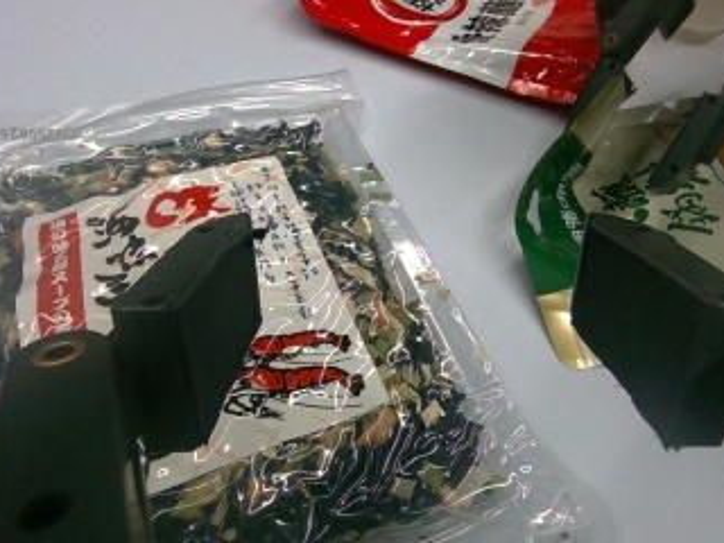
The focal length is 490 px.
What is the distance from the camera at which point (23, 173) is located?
0.690ft

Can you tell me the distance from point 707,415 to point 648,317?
0.70 inches

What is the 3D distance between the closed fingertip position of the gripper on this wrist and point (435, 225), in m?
0.108

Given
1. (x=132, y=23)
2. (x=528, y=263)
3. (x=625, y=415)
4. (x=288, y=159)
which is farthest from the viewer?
(x=132, y=23)

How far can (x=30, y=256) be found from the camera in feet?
0.583

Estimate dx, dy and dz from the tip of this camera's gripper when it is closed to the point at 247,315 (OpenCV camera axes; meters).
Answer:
(-0.035, 0.014, -0.001)

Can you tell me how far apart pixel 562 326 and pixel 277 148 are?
14.2cm

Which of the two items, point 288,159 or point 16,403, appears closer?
point 16,403

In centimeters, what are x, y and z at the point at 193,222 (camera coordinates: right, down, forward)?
(-6.3, -1.8, 18.9)

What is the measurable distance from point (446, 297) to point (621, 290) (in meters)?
0.088

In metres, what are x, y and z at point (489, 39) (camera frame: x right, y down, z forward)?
(0.075, -0.136, 0.284)

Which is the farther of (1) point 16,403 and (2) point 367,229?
(2) point 367,229

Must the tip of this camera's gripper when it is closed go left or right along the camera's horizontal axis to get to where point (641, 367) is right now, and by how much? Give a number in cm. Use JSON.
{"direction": "right", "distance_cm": 4.1}

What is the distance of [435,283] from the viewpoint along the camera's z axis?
181 mm

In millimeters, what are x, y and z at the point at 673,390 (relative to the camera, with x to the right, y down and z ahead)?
(52, 20, 79)

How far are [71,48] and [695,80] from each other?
0.368 metres

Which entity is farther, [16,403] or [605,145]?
[605,145]

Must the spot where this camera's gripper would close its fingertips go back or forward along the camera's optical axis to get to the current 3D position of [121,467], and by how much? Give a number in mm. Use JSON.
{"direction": "back", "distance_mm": 52}

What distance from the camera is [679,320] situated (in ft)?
0.252

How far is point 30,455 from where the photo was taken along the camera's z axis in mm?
57

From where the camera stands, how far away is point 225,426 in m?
0.144

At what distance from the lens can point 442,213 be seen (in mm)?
216

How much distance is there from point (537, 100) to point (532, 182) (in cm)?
9.5

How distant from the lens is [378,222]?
0.198 metres

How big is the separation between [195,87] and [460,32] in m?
0.159

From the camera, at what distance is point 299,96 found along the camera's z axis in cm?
25.1

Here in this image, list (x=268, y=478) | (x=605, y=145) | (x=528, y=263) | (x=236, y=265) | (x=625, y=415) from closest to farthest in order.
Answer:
1. (x=236, y=265)
2. (x=268, y=478)
3. (x=625, y=415)
4. (x=528, y=263)
5. (x=605, y=145)
